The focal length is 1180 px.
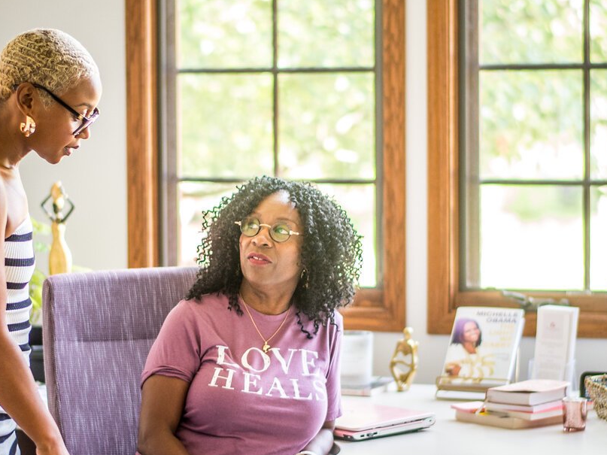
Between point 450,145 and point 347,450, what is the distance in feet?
4.12

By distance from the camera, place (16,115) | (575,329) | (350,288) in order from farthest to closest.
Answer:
(575,329)
(350,288)
(16,115)

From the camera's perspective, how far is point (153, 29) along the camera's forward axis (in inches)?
142

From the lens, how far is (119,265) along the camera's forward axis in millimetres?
3596

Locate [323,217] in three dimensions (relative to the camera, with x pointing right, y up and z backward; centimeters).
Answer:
(4, 2, -259)

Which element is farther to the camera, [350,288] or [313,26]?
[313,26]

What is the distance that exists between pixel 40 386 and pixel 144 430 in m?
0.76

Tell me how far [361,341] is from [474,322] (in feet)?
1.01

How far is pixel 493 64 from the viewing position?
3.45 m

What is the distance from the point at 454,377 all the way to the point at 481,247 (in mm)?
536

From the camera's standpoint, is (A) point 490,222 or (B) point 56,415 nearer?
(B) point 56,415

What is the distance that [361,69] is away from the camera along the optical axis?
353 centimetres

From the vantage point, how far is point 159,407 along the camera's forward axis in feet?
7.59

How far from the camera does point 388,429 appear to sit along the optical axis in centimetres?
256

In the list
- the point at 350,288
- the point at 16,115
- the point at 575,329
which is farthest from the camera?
the point at 575,329

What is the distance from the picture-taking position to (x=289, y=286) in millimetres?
2526

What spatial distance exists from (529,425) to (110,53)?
5.75 ft

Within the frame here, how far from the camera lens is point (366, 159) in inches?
139

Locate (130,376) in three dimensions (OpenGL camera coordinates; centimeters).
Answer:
(-38, -33, -257)

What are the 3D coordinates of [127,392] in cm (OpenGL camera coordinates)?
(-38, -36, -256)

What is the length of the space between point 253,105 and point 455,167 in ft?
2.14

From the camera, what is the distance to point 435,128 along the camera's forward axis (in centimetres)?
339

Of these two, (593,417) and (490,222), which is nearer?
(593,417)
